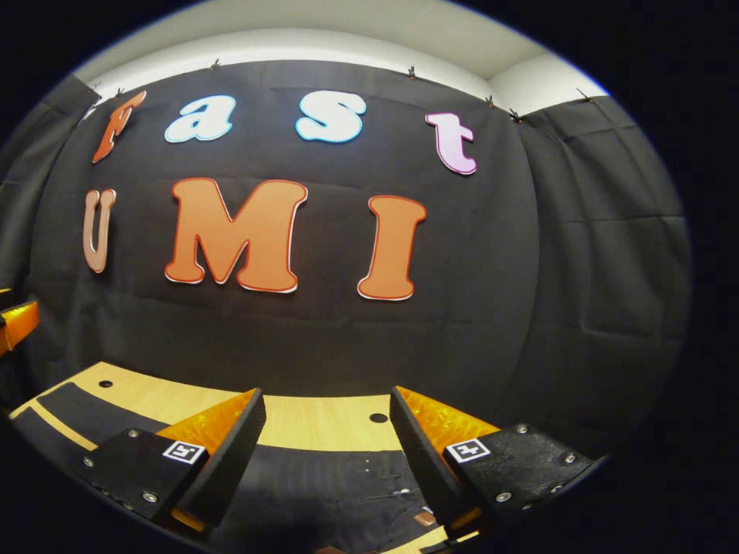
In this image, pixel [456, 382] is behind the tabletop located at [152, 396] by roughly 13.4 inches.
From where the picture was taken, pixel [441, 265] is about 26.9 inches away.
Relative to the camera, pixel [463, 224] sits at a depth of 27.2 inches.
Pixel [154, 248] has a depth from the camera of 17.5 inches.
